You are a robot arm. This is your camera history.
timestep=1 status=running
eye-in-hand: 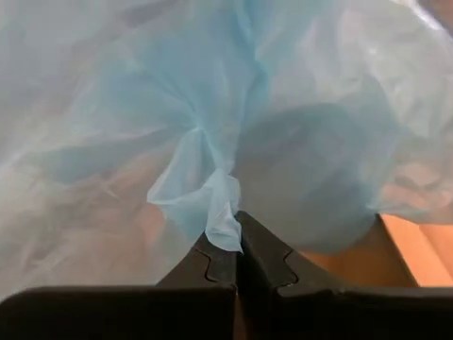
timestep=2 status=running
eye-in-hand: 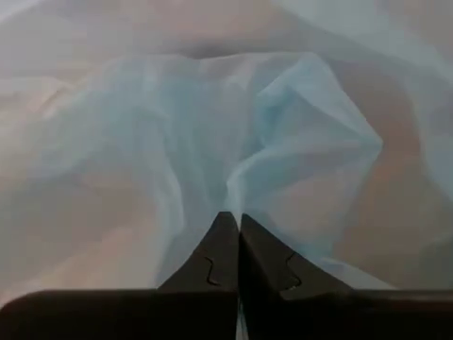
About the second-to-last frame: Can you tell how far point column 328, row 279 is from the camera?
about 0.062 m
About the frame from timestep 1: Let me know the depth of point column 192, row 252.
about 0.071 m
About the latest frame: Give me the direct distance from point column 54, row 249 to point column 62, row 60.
about 0.145 m
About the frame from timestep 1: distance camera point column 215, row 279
about 0.060 m
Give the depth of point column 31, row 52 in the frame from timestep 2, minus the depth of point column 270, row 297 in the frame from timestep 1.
0.169 m
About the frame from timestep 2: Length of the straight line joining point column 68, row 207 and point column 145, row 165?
about 0.057 m
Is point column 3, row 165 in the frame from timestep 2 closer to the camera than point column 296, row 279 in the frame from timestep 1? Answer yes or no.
no
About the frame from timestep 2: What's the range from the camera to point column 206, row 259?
about 0.068 m
